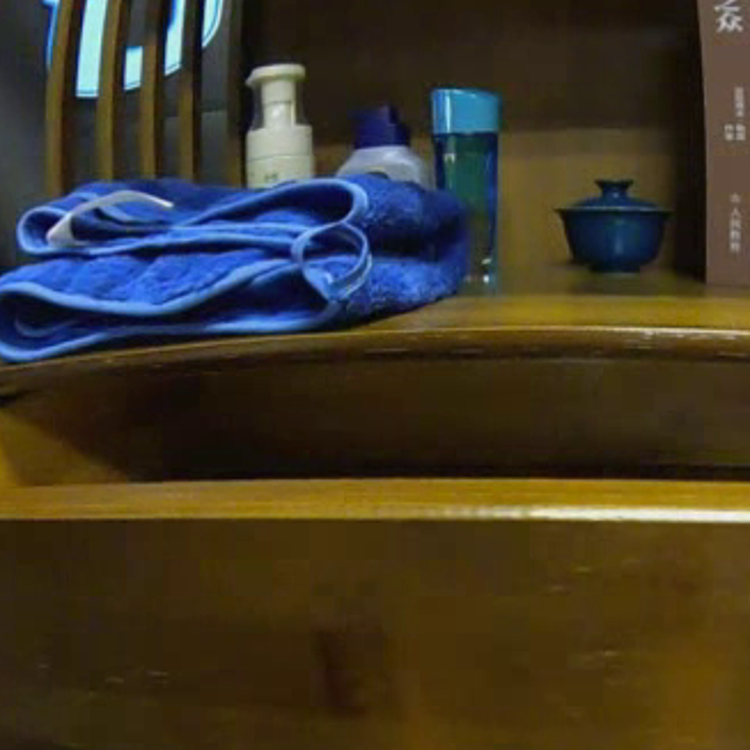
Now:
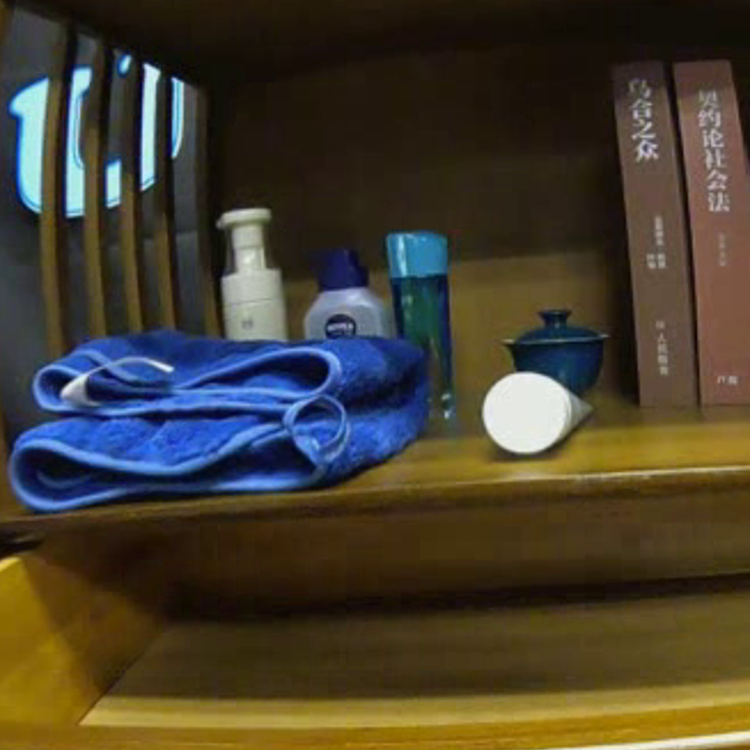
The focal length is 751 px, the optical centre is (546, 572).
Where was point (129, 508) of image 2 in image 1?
[110, 353]
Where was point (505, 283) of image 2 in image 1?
[560, 155]
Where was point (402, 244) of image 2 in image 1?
[449, 101]
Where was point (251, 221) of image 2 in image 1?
[282, 76]
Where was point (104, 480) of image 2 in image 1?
[85, 325]
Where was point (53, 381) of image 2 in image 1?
[40, 223]
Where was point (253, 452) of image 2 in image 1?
[255, 289]
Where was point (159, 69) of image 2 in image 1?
out of view
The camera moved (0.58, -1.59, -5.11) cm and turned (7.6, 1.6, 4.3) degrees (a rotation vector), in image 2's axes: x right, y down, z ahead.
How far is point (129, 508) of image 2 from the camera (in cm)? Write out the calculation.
Match in image 1: (110, 353)
Lens distortion: too large to triangulate
Depth by eye ≈ 28.6 cm
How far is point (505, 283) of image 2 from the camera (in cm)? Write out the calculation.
Match in image 1: (560, 155)
Lens distortion: too large to triangulate
Depth by eye ≈ 57.2 cm
